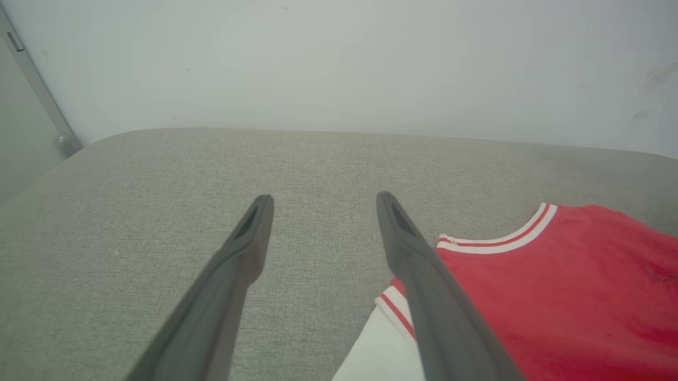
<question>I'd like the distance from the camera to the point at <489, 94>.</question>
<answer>approx. 555 mm</answer>
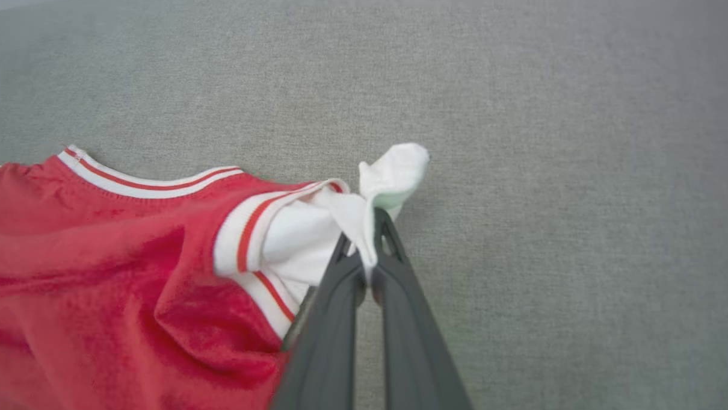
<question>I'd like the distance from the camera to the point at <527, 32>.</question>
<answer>approx. 220 mm</answer>
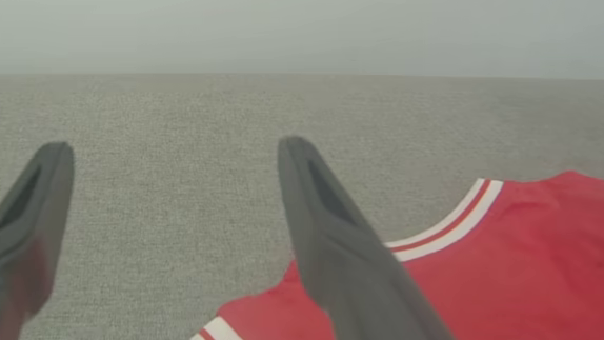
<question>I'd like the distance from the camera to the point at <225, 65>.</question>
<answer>approx. 659 mm</answer>
